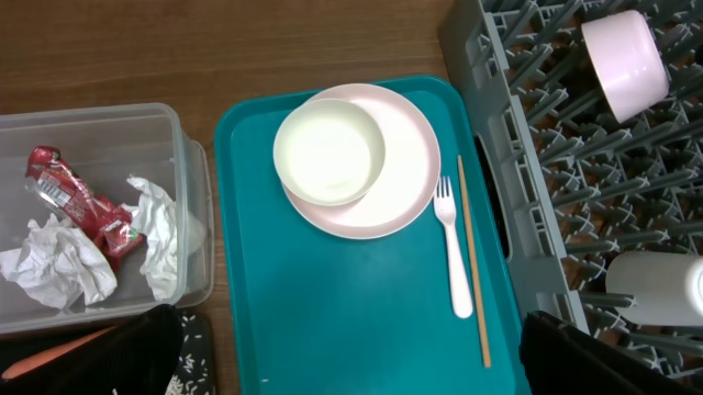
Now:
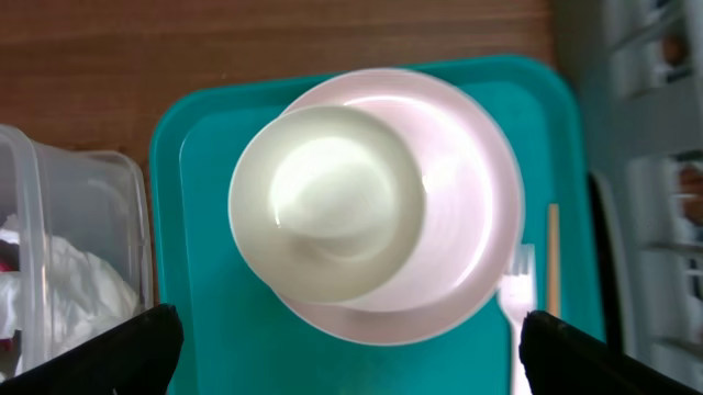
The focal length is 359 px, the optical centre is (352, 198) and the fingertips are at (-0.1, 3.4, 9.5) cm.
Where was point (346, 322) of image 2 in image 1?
[341, 227]
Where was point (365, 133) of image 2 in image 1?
[349, 115]
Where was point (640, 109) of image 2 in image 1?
[487, 92]
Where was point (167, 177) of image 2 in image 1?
[225, 152]
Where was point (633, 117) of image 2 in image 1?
[485, 97]
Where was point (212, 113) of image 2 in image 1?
[250, 114]
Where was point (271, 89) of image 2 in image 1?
[287, 98]
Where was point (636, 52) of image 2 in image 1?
[481, 65]
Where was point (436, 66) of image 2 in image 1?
[384, 82]
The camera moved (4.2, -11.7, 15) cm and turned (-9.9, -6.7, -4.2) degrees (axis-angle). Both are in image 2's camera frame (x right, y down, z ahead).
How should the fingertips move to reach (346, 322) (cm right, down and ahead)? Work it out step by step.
Match in image 1: (341, 227)
Lens distortion: small
With the camera's turn undone = (341, 227) rotated by (9.9, 6.7, 4.2) degrees = (383, 165)
Disparity in y = 165 - 322 = -157 px
Pixels from centre = 165 - 198 = -33 px
Depth = (focal length * move down - pixels from centre * move ahead) / disparity = (359 * (-11.7) - (-33) * 15) / (-157) = (-4200.3 - (-495)) / (-157) = -3705.3 / (-157) = 23.6 cm
Right of the camera = (x - centre x) * depth / focal length = (346 - 352) * 23.6 / 359 = -0.4 cm
Down from the camera = (y - centre y) * depth / focal length = (322 - 198) * 23.6 / 359 = 8.2 cm
Offset = (right, down, depth) - fingertips = (-0.4, 8.2, 23.6) - (-0.1, 3.4, 9.5) = (-0.3, 4.8, 14.1) cm
Would closing now pinch that exact spot? no
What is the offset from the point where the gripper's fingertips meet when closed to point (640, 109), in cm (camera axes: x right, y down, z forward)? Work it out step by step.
Match in image 1: (487, 92)
Lens distortion: small
With the camera's turn undone = (487, 92) rotated by (9.9, 6.7, 4.2) degrees = (560, 25)
Disparity in y = 25 - 109 = -84 px
Pixels from centre = 25 - 198 = -173 px
Depth = (focal length * move down - pixels from centre * move ahead) / disparity = (359 * (-11.7) - (-173) * 15) / (-84) = (-4200.3 - (-2595)) / (-84) = -1605.3 / (-84) = 19.1 cm
Right of the camera ~ 15.6 cm
Down from the camera ~ -4.8 cm
Offset = (right, down, depth) - fingertips = (15.6, -4.8, 19.1) - (-0.1, 3.4, 9.5) = (15.7, -8.2, 9.6) cm
Would closing now pinch that exact spot? no
